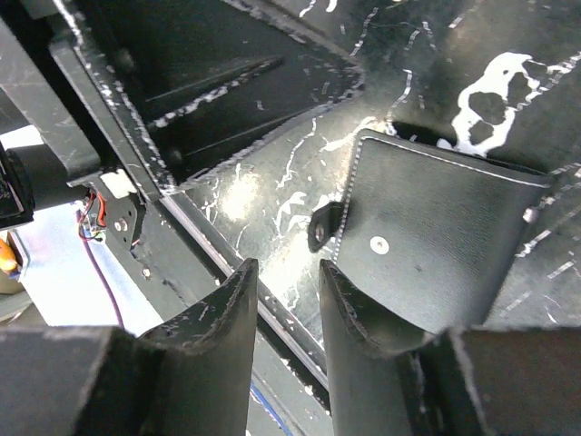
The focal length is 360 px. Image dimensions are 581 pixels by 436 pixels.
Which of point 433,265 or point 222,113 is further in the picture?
point 433,265

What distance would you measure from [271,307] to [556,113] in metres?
0.21

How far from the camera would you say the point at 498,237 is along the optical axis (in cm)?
14.5

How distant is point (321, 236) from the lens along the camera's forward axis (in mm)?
182

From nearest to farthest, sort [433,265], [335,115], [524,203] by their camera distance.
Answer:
[524,203] < [433,265] < [335,115]

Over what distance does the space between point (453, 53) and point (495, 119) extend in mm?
33

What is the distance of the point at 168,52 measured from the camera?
10.0cm

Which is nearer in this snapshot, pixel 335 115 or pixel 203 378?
pixel 203 378

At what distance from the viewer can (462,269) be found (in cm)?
15.8

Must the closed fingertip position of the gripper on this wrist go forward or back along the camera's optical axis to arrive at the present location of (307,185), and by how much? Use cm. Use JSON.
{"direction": "forward", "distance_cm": 6.6}

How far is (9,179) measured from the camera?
12.30 inches

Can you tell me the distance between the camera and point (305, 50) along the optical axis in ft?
0.37

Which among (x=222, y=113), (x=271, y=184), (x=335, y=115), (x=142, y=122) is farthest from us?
(x=271, y=184)

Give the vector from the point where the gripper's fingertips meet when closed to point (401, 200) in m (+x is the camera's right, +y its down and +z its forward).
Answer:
(0.052, -0.029, 0.016)

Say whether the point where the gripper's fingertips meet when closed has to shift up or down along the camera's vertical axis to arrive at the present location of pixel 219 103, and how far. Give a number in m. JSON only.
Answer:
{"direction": "up", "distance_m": 0.057}

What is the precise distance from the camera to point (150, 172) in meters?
0.10

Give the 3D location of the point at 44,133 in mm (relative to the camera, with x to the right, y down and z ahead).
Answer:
(-68, -24, 95)

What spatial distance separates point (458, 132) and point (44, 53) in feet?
0.49

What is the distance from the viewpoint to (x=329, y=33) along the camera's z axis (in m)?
0.18

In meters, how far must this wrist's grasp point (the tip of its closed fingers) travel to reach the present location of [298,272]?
0.10

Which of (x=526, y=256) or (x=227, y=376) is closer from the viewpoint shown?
(x=227, y=376)

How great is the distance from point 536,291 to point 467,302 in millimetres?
28

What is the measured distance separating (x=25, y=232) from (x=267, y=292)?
591 mm

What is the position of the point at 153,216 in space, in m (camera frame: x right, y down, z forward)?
(-0.132, -0.005, 0.335)

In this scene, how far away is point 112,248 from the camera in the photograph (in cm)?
41.0

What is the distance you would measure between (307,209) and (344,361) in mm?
147

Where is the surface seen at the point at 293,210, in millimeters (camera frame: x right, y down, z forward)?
(0, -7, 228)
